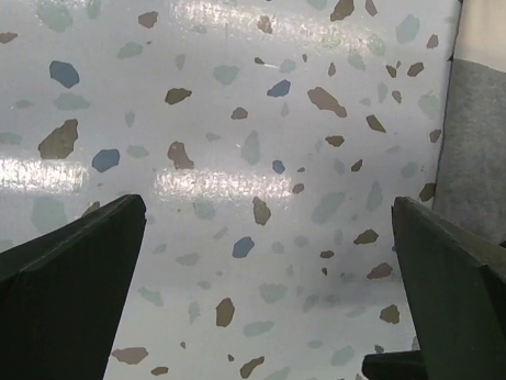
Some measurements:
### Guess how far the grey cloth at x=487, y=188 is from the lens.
33.2 centimetres

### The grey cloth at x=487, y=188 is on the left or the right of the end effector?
right

